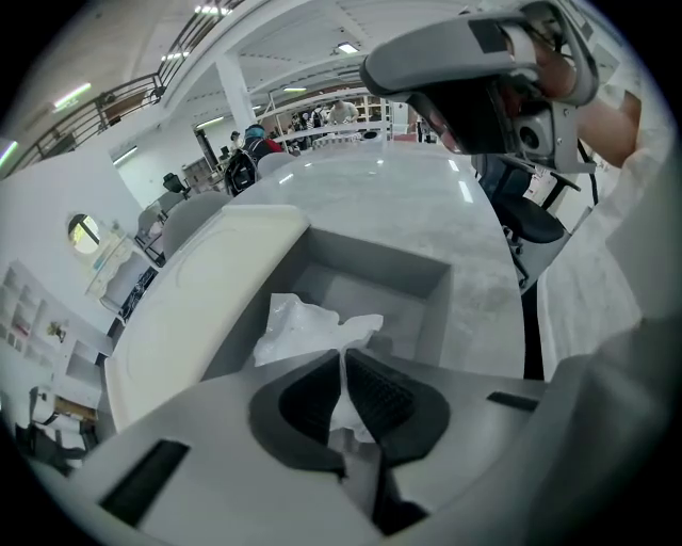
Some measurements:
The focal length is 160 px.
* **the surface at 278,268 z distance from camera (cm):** 13
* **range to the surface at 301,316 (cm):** 13
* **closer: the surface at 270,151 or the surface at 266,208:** surface at 266,208
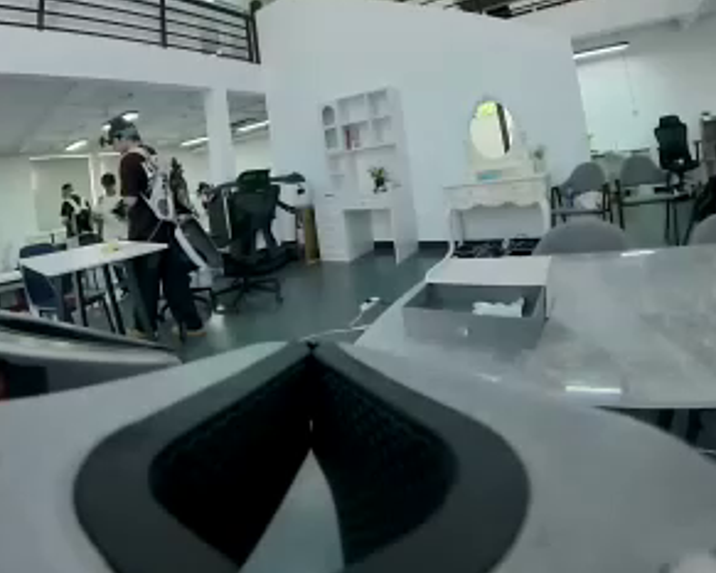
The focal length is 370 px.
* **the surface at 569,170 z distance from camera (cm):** 318
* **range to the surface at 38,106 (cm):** 340
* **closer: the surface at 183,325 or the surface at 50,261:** surface at 50,261
